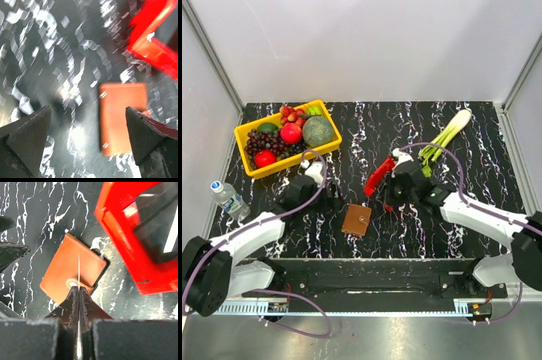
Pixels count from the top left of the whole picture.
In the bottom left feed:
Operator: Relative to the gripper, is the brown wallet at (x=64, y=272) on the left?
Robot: Yes
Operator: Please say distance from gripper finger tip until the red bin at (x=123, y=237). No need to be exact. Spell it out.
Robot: Three inches
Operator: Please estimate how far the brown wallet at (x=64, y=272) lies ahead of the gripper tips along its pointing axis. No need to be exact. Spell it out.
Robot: Four inches
